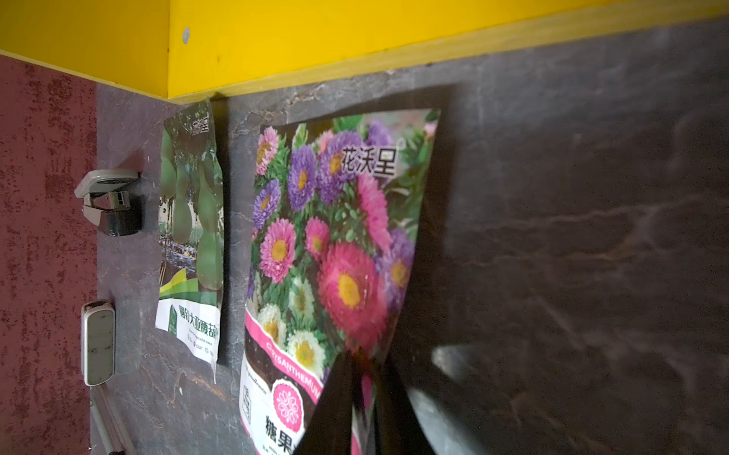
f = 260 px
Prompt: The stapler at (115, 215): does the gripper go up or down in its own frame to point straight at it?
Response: down

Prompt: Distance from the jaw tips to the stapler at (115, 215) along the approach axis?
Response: about 17.0 centimeters

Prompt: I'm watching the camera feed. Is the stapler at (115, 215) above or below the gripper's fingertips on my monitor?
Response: above

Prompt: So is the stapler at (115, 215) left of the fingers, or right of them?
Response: left

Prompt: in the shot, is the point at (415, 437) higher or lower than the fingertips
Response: lower

